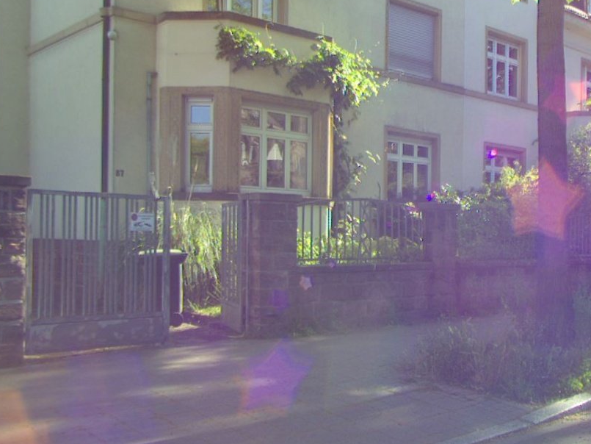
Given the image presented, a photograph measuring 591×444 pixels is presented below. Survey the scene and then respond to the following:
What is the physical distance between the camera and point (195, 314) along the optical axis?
439 inches

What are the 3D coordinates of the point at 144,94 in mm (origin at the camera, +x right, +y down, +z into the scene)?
(-2766, -2264, 13812)

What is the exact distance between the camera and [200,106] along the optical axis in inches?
619

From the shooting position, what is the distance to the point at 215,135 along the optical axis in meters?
13.5

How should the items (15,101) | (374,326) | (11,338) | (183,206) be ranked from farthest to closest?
(15,101)
(183,206)
(374,326)
(11,338)

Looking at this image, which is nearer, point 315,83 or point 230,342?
point 230,342

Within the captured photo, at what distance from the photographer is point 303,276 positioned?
31.8 feet

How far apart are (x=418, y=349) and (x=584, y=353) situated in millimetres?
1775

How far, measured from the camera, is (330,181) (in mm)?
15375

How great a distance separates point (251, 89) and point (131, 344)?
6.56 m

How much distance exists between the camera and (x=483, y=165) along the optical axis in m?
20.1

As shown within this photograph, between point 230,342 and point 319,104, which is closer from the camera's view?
point 230,342

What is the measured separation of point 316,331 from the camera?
951 centimetres

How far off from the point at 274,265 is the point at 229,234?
3.51 feet

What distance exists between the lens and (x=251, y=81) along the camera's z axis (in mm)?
13818

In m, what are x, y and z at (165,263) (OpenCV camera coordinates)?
(-1.49, 0.46, 8.65)

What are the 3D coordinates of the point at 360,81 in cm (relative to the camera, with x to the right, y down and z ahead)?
(145, -298, 1607)

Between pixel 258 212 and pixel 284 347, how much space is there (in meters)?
1.77

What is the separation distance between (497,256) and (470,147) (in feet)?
25.6

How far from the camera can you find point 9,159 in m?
16.6

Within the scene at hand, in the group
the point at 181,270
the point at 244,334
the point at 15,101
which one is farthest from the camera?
the point at 15,101

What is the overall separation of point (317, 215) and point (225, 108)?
2.86 m

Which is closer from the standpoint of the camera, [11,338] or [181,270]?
[11,338]
